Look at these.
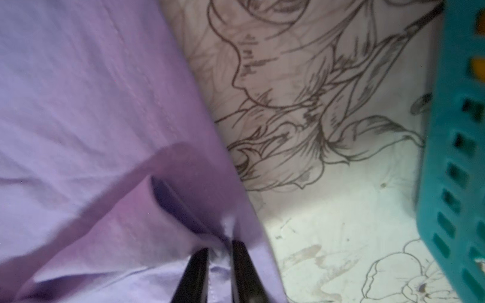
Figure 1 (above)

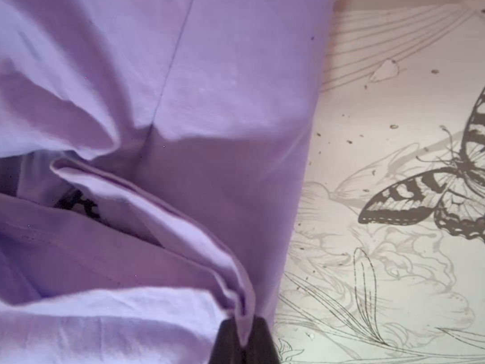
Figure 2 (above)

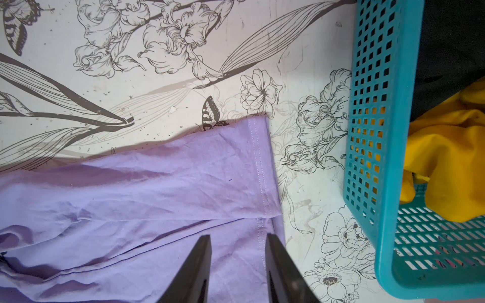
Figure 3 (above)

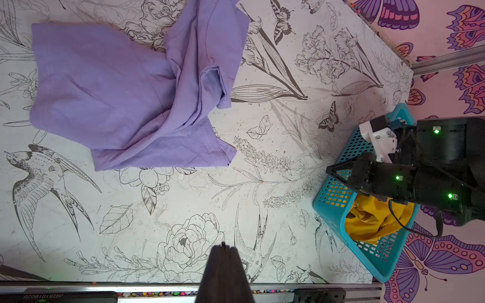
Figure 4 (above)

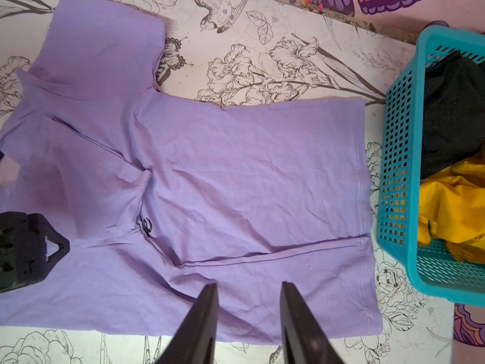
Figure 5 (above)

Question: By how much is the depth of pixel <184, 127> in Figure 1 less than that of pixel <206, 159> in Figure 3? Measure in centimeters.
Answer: 15.7 centimeters.

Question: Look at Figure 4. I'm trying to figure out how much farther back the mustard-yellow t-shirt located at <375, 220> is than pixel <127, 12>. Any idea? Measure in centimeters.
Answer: 19.0 centimeters.

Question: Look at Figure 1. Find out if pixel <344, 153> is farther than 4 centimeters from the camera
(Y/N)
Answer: Y.

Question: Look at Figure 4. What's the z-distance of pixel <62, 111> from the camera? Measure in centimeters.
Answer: 23.6 centimeters.

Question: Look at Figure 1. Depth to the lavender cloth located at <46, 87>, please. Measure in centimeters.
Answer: 5.7 centimeters.

